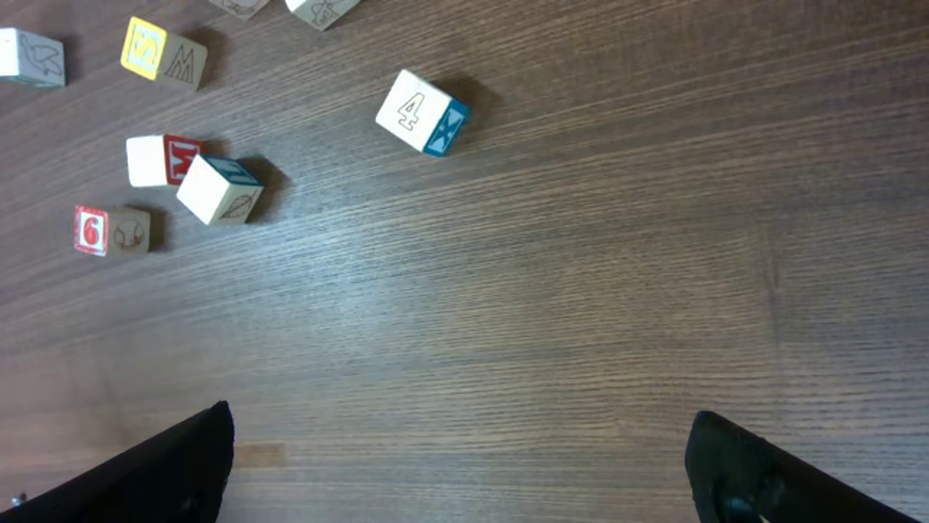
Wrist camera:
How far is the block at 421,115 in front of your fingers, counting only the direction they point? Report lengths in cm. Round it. 17 cm.
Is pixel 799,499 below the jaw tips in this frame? Yes.
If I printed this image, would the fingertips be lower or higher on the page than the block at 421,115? Lower.
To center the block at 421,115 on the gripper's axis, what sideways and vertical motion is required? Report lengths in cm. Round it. Left: 2 cm, up: 4 cm.
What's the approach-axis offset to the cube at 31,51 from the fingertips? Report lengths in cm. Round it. 27 cm.
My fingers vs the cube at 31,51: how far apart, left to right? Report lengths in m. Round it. Left: 0.29 m.
